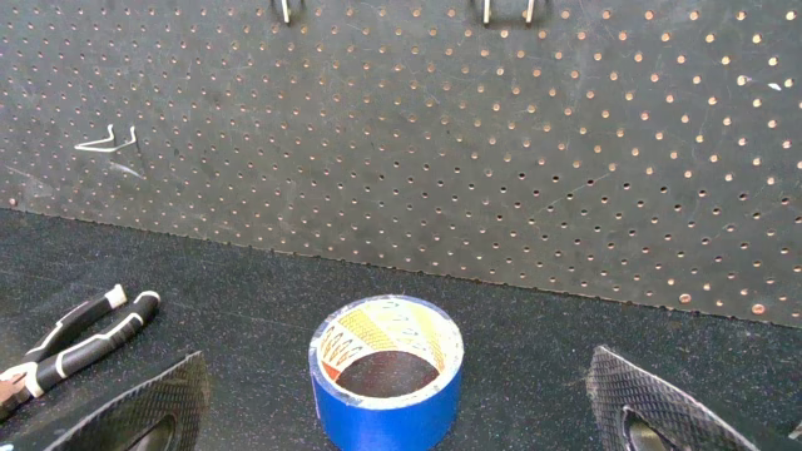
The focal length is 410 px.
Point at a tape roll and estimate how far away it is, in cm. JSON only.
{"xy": [385, 348], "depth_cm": 30.0}
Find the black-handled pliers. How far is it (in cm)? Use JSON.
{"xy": [54, 361], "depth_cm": 28.3}
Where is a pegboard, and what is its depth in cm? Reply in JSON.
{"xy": [558, 154], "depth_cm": 31.1}
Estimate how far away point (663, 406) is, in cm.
7.1
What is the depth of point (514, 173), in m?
0.33
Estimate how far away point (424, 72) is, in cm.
31.1
